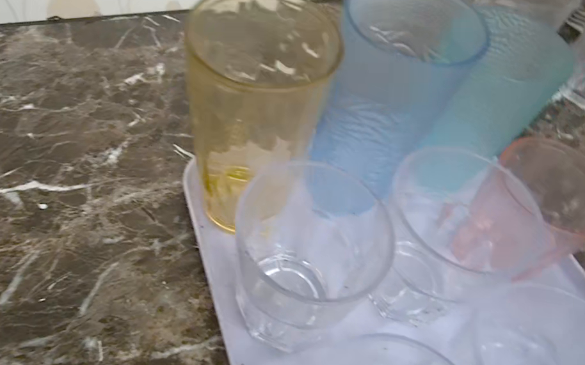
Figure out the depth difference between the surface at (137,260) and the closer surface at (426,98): 1.5 inches
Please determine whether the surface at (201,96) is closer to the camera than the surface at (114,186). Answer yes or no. Yes
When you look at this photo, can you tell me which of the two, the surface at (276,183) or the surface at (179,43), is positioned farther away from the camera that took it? The surface at (179,43)
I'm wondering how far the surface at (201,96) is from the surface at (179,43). 9.9 inches
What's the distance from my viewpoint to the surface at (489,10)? 13.4 inches
